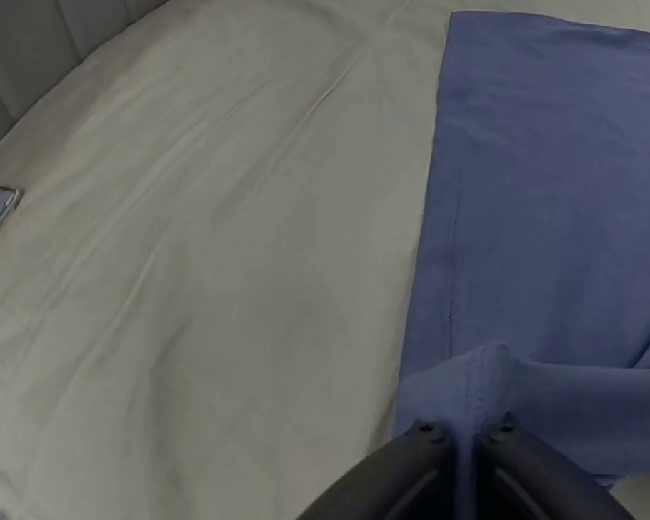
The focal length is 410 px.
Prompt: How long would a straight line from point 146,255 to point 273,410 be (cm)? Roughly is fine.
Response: 14 cm.

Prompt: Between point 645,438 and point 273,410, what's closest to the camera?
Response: Point 645,438.

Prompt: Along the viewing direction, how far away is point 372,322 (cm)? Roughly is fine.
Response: 19 cm.

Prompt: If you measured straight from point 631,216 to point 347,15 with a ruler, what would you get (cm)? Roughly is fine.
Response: 38 cm.

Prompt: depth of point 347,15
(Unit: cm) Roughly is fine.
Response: 42 cm.

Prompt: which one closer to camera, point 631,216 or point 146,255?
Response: Point 631,216.

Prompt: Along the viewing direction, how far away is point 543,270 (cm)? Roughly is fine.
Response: 17 cm.

